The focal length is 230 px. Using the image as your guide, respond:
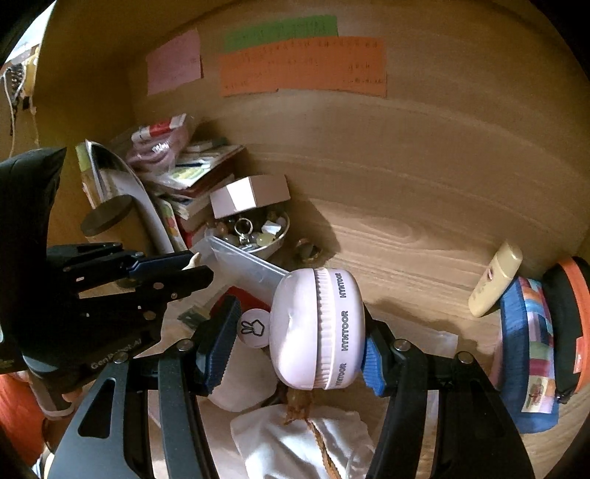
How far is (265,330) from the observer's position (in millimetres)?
102

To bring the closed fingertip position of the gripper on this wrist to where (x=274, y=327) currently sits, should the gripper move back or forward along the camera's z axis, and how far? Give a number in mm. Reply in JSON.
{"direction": "back", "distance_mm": 40}

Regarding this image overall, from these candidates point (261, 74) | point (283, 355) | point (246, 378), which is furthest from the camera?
point (261, 74)

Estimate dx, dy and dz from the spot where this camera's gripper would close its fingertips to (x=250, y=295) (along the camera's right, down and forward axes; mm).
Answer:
(-48, 22, 129)

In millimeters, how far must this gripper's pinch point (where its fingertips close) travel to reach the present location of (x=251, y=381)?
71

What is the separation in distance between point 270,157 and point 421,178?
0.18 m

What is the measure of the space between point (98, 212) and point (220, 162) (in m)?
0.20

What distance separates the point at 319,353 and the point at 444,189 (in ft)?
0.71

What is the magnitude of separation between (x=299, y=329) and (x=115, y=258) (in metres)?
0.14

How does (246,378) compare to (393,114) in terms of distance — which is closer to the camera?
(246,378)

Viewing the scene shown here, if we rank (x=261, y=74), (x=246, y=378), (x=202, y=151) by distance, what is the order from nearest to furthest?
(x=246, y=378), (x=261, y=74), (x=202, y=151)

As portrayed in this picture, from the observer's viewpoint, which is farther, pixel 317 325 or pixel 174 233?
pixel 174 233

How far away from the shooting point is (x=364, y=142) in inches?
8.39

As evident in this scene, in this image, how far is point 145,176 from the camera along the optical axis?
239 millimetres

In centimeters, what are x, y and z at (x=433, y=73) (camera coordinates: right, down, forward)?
(13.0, -15.8, 13.3)

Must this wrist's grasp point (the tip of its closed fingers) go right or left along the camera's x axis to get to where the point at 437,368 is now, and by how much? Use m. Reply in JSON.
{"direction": "right", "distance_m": 0.053}

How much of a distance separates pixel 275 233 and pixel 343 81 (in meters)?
0.18

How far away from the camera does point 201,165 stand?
244mm

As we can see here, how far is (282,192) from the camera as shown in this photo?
0.28m

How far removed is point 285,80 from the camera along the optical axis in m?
0.20

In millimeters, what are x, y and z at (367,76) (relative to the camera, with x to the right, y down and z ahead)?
(73, -163, 167)

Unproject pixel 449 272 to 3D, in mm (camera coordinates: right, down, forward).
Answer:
(207, 36, 245)

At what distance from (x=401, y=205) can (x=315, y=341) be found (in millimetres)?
209

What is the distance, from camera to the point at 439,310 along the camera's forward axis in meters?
0.23

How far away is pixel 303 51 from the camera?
0.17 metres

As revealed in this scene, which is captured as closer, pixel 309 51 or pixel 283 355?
pixel 283 355

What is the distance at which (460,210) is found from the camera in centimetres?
19.8
